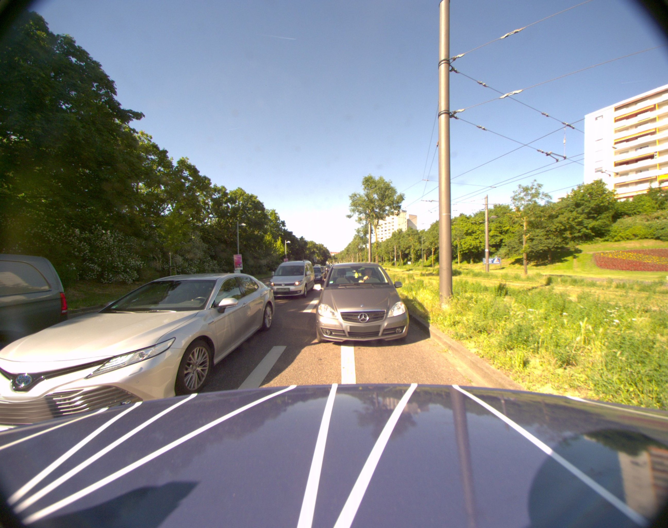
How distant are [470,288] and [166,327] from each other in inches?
455

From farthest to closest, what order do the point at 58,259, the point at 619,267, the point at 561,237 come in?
the point at 561,237 → the point at 619,267 → the point at 58,259

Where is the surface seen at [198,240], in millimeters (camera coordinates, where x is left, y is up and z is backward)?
(14552, 2766, -24925)

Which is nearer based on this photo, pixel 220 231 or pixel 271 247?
pixel 220 231

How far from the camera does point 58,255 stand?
40.7 feet

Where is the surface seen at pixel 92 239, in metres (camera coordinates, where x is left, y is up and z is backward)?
(14.95, 1.64, -14.45)

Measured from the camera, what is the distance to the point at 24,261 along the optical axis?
11333 millimetres

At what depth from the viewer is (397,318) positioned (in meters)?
4.39

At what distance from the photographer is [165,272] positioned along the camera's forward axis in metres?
18.8

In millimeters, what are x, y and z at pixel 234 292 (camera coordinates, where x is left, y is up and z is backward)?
(1926, -490, -4485)

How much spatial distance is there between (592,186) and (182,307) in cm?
5234

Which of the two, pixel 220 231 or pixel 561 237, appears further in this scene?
pixel 561 237

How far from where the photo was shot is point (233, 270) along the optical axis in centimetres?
2872

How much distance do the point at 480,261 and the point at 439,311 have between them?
5191 centimetres

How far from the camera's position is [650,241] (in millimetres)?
31639

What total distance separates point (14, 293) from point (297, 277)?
28.0ft

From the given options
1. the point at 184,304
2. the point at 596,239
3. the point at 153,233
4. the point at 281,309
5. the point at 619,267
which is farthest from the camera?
the point at 596,239

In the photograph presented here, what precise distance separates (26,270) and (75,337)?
1970 millimetres

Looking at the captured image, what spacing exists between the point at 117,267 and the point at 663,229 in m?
58.9

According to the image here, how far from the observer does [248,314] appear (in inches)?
183

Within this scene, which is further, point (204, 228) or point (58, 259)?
point (204, 228)

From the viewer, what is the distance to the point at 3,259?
1073 cm

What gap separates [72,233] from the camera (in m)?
13.5
